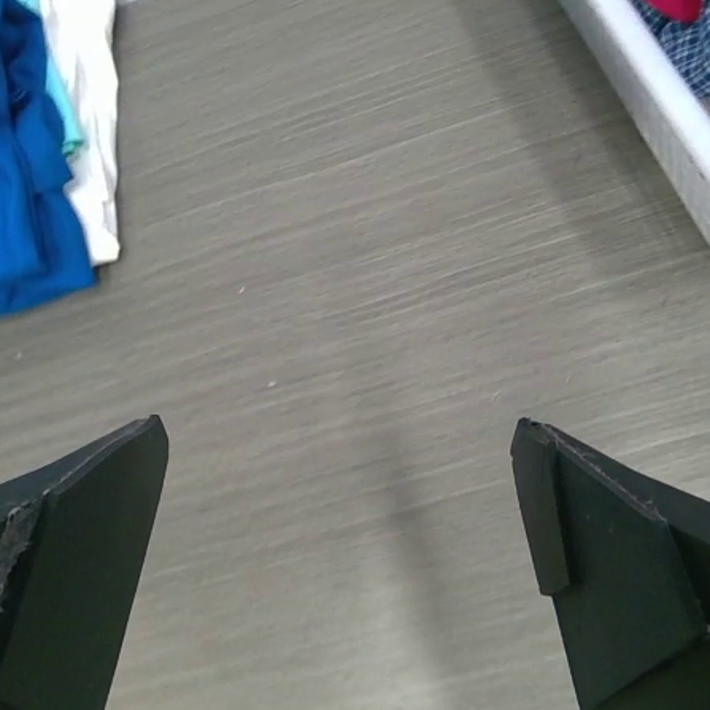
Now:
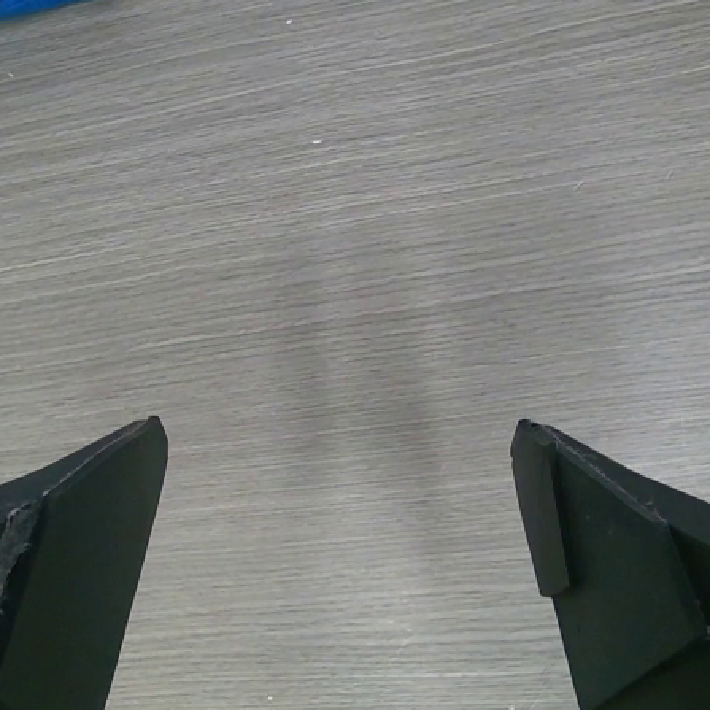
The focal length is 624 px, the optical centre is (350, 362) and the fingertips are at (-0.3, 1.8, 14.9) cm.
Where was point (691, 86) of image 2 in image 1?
[571, 305]
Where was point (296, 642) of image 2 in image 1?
out of view
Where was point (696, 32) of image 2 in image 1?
[566, 263]
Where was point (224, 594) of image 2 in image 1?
out of view
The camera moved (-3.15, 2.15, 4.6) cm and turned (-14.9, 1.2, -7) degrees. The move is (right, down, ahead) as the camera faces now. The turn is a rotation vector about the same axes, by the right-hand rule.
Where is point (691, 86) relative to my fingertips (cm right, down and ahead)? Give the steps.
Same point in image 1: (571, 305)
Lens distortion: small
Corrected for the turn = (571, 305) rotated by (14.9, -1.2, 7) degrees = (584, 164)
Disparity in x = 584 - 691 = -107 px
Pixels from centre = 584 - 350 = 234 px
Depth = (focal length × move right - pixels from centre × move ahead) / disparity = (624 × (-3.15) - 234 × 4.6) / (-107) = (-1965.6 - 1076.4) / (-107) = -3042 / (-107) = 28.4 cm
Right of the camera ≈ 15.7 cm
Down from the camera ≈ -12.8 cm
From the fingertips = (right, down, depth) - fingertips = (15.7, -12.8, 28.4) - (-0.3, 1.8, 14.9) = (16.0, -14.6, 13.5) cm
Between the fingers? no
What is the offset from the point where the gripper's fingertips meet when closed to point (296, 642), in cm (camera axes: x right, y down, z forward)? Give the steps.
Same point in image 1: out of view, so can't triangulate
Depth by eye ≈ 29.0 cm
Right of the camera = (x - centre x) × depth / focal length = (296 - 350) × 29.0 / 624 = -2.5 cm
Down from the camera = (y - centre y) × depth / focal length = (642 - 362) × 29.0 / 624 = 13.0 cm
From the fingertips = (right, down, depth) - fingertips = (-2.5, 13.0, 29.0) - (-0.3, 1.8, 14.9) = (-2.2, 11.2, 14.1) cm
Between the fingers? no
